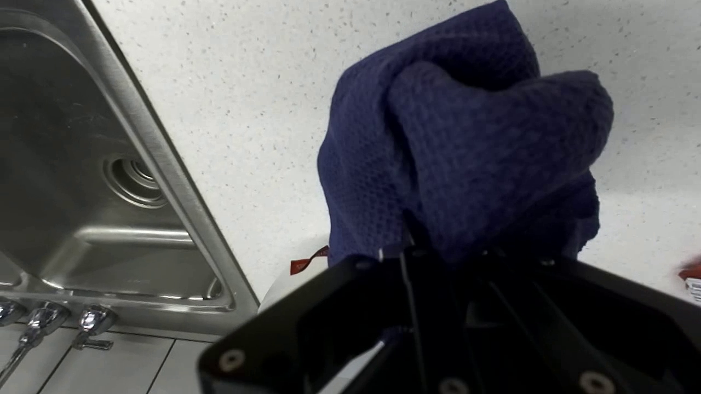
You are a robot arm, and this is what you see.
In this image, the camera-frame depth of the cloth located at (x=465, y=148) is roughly 11.1 cm.
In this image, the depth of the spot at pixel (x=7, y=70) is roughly 38.4 cm.
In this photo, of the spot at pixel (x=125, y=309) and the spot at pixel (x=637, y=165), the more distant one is the spot at pixel (x=125, y=309).
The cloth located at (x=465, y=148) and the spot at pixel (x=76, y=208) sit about 71.8 cm from each other.
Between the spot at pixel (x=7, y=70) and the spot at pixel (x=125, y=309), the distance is 40.9 cm.
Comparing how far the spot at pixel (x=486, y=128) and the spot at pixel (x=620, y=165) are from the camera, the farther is the spot at pixel (x=620, y=165).
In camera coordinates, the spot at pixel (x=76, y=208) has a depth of 64.7 cm.
